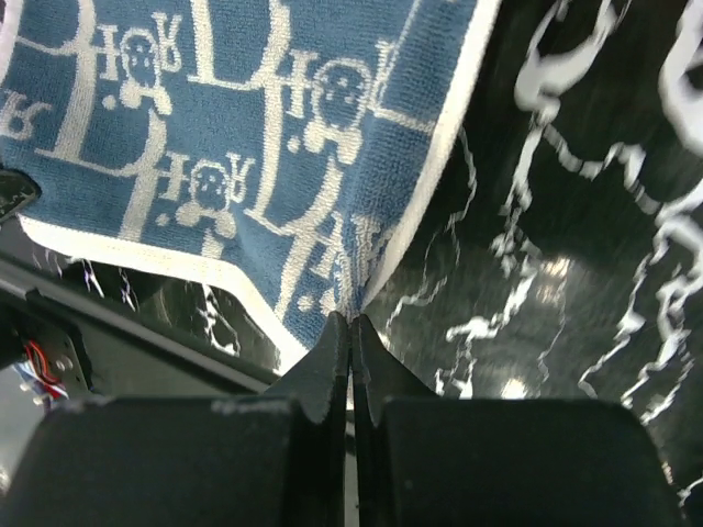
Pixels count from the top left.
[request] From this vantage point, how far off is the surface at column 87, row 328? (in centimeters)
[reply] The surface at column 87, row 328 sits about 35.2 centimeters away.
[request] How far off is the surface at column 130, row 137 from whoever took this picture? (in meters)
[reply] Approximately 0.198 meters.
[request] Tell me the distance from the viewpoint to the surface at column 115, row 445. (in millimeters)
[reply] It's roughly 32 millimeters from the lens.
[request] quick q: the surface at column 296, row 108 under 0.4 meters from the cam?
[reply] Yes
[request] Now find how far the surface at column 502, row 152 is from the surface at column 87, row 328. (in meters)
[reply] Best guess: 0.351 meters.
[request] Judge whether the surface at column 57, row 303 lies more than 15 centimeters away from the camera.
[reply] Yes
